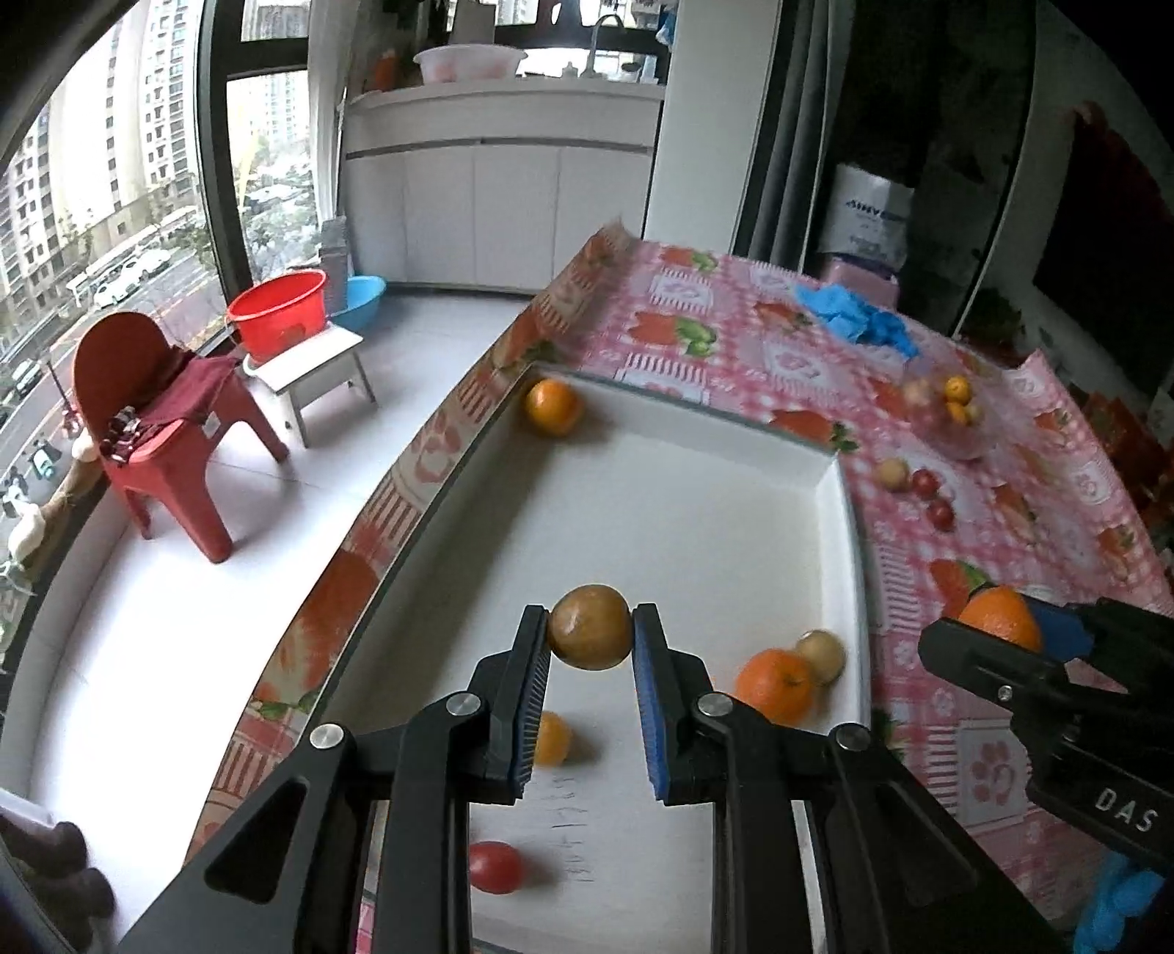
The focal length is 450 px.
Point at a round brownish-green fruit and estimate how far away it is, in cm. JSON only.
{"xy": [588, 627], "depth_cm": 10.9}
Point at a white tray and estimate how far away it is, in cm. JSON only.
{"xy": [711, 518], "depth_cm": 25.8}
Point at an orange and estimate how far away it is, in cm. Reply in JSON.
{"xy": [776, 680], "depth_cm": 16.3}
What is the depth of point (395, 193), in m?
1.240
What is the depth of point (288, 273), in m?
1.098
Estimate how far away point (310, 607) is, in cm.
16.4
